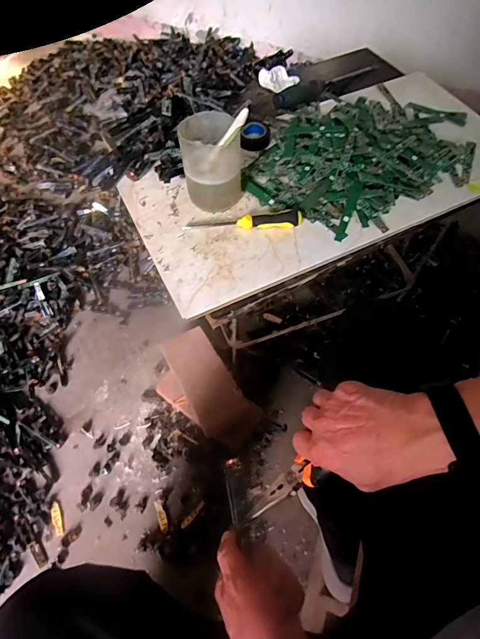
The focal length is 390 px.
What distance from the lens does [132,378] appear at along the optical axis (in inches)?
34.57

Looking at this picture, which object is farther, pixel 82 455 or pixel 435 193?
pixel 82 455

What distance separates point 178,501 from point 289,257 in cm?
53.0

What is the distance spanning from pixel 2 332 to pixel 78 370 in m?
0.199

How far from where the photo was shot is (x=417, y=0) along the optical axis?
104.2 cm

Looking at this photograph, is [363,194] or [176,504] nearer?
[363,194]

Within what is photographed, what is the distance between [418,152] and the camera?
1.859 ft

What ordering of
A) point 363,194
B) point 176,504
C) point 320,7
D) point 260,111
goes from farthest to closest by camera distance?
point 320,7, point 176,504, point 260,111, point 363,194

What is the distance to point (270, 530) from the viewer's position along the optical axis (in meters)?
0.722

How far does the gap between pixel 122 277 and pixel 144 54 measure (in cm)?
88.8

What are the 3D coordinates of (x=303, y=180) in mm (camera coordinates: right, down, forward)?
(89, -196, 548)

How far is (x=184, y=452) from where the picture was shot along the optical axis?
2.597 feet

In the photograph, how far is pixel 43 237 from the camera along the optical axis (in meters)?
1.018

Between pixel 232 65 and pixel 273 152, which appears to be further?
pixel 232 65

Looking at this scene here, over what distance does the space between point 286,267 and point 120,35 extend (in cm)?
143.1

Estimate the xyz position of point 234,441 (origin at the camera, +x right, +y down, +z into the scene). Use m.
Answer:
(-0.012, 0.241, 0.766)

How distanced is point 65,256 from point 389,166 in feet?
2.603

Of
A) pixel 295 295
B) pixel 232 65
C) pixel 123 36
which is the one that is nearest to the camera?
pixel 295 295

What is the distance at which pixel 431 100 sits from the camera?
648 millimetres

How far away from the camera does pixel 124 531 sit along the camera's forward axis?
72.1cm

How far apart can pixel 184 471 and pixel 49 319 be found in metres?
0.468

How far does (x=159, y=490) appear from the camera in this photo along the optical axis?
757 millimetres

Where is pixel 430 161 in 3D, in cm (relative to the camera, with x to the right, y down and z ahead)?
(27.3, -22.8, 55.8)
